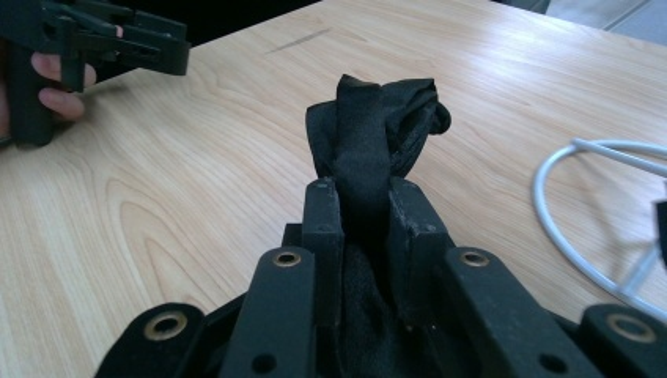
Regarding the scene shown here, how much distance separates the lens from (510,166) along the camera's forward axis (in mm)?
229

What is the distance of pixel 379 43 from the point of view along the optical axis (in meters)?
0.358

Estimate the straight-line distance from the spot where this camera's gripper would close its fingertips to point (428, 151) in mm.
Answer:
146

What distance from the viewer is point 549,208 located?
0.204 m

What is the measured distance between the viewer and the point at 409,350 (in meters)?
0.087

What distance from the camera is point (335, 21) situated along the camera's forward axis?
0.400 m

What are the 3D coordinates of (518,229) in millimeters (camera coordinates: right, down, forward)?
(107, 23, 194)

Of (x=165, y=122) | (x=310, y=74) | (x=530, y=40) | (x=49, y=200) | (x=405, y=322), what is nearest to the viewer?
(x=405, y=322)

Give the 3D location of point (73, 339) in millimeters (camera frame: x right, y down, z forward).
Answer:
(-124, 72, 162)

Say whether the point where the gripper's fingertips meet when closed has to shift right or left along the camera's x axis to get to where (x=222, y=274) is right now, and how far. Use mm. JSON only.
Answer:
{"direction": "left", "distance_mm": 67}

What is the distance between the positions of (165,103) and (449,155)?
24.0 centimetres

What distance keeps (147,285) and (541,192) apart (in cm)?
23.2

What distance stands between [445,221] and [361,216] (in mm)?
115

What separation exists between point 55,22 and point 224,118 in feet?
0.380

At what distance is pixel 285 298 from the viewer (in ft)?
0.198

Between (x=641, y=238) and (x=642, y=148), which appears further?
(x=642, y=148)

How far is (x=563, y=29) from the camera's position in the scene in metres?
0.362

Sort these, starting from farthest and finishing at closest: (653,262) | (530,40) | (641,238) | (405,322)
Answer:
(530,40) → (641,238) → (653,262) → (405,322)

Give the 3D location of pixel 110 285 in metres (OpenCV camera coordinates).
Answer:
(-0.118, 0.051, 0.180)

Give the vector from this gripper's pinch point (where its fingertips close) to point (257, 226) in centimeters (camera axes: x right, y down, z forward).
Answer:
(-5.3, 1.3, 9.1)

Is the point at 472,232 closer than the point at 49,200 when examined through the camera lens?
Yes

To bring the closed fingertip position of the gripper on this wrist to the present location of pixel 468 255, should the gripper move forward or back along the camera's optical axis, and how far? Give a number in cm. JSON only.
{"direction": "back", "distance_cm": 3.9}

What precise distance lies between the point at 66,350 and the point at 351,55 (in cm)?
31.3

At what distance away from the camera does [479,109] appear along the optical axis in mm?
273

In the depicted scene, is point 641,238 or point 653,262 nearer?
point 653,262

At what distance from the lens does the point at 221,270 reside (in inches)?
7.25

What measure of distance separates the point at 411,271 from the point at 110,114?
1.006 feet
